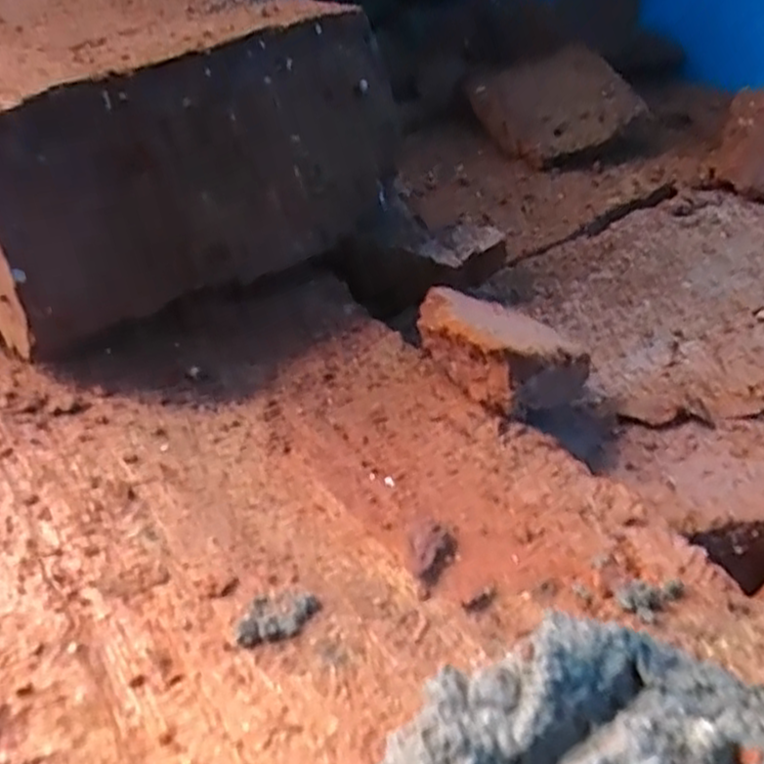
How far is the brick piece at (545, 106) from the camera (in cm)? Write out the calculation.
Edges: (487, 132), (623, 78)
Physical size ≈ 5.4 cm
Size in the image = √((623 − 487)² + (132 − 78)²) = 146 px
Focal length ≈ 780 px
Depth = focal length × physical size ÷ size in the image = 780 × 5.4 ÷ 146 = 28.8 cm
